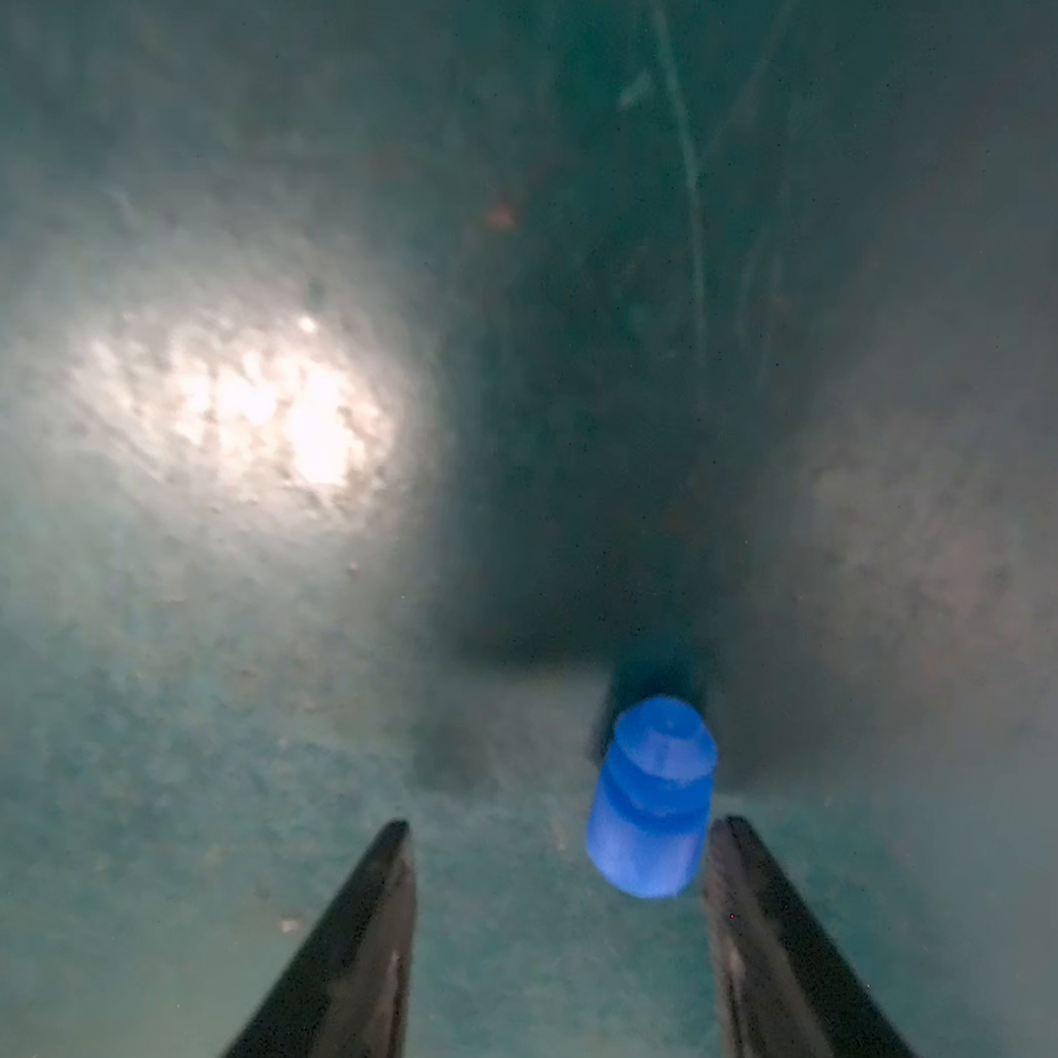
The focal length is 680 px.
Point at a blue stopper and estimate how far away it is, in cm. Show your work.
Location: (656, 780)
Opposite edges: (597, 784), (710, 809)
Size in pixels = sqrt((710 - 597)^2 + (809 - 784)^2) = 116 px
Real size: about 1.5 cm
Depth = focal length * real size / size in pixels = 680 * 1.5 / 116 = 8.8 cm
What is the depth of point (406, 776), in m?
0.10
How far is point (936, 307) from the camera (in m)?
0.07
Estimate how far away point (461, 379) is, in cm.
7.1
